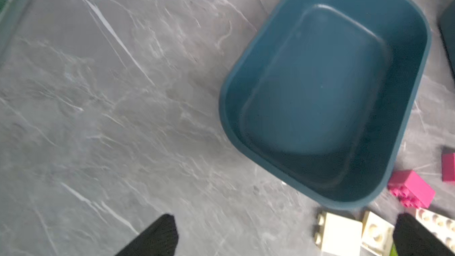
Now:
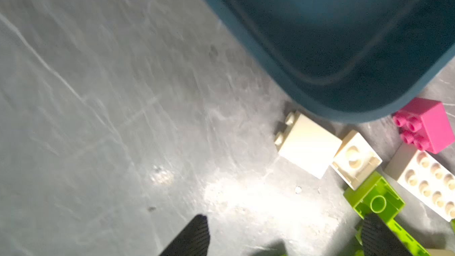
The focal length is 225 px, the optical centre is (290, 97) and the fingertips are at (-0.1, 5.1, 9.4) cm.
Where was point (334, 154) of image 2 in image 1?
[360, 236]
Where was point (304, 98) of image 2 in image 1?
[325, 200]
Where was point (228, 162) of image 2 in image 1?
out of view
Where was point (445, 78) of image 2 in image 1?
[410, 150]
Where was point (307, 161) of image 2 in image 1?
[343, 249]
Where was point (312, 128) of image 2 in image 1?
[338, 220]
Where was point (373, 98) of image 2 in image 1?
[369, 182]
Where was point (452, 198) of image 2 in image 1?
out of view
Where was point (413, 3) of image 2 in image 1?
[367, 113]
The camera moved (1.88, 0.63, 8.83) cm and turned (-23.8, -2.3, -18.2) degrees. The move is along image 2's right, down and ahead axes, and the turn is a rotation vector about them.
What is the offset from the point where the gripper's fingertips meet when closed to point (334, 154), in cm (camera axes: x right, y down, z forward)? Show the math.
Match in image 1: (360, 236)
Lens distortion: small, but non-square pixels can throw off triangulation
Depth ≈ 16.7 cm
Right of the camera ≈ 3.3 cm
Down from the camera ≈ 3.9 cm
Offset = (right, down, depth) - fingertips = (3.3, 3.9, 16.7) - (-0.1, 5.1, 9.4) = (3.4, -1.2, 7.3) cm
Between the fingers? no
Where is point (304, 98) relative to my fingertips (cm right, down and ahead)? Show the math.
Match in image 1: (325, 200)
Lens distortion: small, but non-square pixels can throw off triangulation
Depth ≈ 10.7 cm
Right of the camera = (x - centre x) * depth / focal length = (304 - 290) * 10.7 / 225 = 0.7 cm
Down from the camera = (y - centre y) * depth / focal length = (98 - 97) * 10.7 / 225 = 0.0 cm
Offset = (right, down, depth) - fingertips = (0.7, 0.0, 10.7) - (-0.1, 5.1, 9.4) = (0.8, -5.1, 1.3) cm
Between the fingers? no
